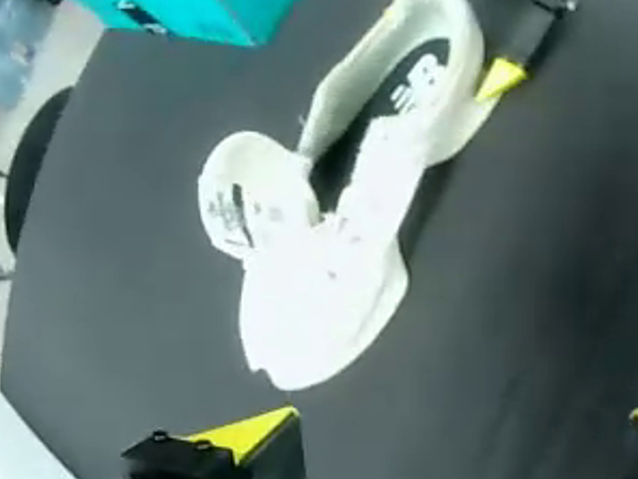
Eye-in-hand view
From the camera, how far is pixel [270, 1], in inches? approx. 15.0 inches
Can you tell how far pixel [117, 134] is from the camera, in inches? approx. 18.4 inches
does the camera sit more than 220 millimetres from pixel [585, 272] yes
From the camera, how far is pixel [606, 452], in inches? approx. 10.0 inches
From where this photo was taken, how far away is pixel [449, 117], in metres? approx. 0.281 metres
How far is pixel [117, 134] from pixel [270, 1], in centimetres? approx. 22.0 centimetres
